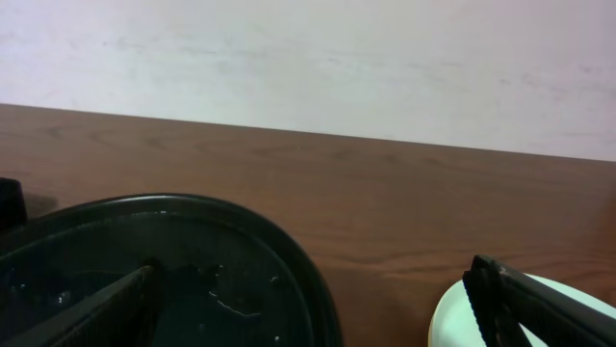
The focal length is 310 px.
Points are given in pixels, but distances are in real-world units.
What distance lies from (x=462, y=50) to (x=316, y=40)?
25.0cm

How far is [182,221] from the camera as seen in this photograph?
363mm

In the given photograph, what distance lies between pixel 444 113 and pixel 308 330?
0.483 m

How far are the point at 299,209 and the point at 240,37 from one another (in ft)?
1.086

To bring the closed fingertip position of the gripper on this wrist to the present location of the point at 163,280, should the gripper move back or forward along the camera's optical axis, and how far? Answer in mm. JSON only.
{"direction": "forward", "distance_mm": 200}

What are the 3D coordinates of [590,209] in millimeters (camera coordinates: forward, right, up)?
(451, 416, -55)

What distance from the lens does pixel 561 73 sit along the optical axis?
53.2cm

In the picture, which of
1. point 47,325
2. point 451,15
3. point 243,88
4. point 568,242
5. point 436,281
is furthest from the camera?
point 243,88

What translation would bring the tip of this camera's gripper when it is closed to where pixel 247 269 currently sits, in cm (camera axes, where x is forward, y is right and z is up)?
(21.7, -5.7, -6.2)

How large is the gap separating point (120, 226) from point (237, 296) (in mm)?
168

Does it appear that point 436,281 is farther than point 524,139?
No

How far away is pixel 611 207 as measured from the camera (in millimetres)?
457

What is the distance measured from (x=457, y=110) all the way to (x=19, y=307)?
2.153ft

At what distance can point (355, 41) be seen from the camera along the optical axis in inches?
21.02

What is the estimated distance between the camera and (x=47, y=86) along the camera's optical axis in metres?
0.624

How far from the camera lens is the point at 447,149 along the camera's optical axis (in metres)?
0.602

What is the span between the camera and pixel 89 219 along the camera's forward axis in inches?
13.71

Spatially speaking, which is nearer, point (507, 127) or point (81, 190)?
point (81, 190)

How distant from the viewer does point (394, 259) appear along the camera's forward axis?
1.116ft

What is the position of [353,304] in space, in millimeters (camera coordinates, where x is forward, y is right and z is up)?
(288, 45, -122)

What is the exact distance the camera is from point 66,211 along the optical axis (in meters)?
0.344

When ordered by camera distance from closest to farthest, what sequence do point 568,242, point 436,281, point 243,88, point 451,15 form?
1. point 436,281
2. point 568,242
3. point 451,15
4. point 243,88

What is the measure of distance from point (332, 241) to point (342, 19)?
1.214 ft

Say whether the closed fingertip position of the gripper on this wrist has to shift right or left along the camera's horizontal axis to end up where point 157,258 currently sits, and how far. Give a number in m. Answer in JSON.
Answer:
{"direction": "left", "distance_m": 0.151}

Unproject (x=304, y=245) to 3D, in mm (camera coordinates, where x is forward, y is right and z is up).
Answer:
(350, -1, -82)

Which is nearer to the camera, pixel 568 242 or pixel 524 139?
pixel 568 242

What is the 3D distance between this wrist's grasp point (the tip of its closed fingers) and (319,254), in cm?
25.1
